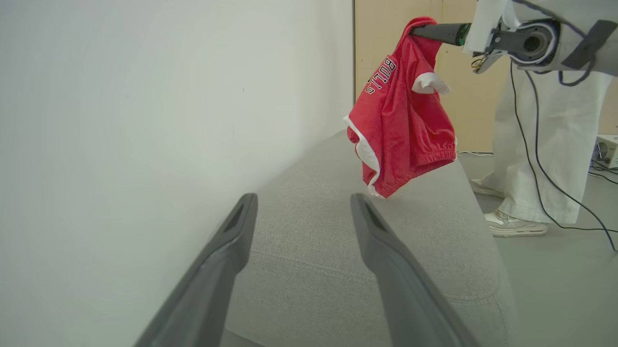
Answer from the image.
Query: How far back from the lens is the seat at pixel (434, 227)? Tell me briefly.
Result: It's 15.4 inches away.
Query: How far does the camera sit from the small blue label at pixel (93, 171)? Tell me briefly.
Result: I don't see a small blue label.
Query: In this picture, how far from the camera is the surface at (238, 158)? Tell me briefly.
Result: It's about 27.7 inches away.
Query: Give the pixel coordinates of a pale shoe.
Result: (513, 224)
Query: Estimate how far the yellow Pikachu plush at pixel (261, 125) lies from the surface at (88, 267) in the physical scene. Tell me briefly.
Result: I don't see the yellow Pikachu plush anywhere in the frame.
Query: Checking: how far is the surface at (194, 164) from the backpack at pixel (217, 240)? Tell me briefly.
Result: There isn't a backpack in this view.
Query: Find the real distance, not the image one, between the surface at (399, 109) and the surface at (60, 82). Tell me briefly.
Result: It's about 19.8 inches.
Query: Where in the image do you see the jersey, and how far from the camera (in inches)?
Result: (400, 130), 14.1 inches
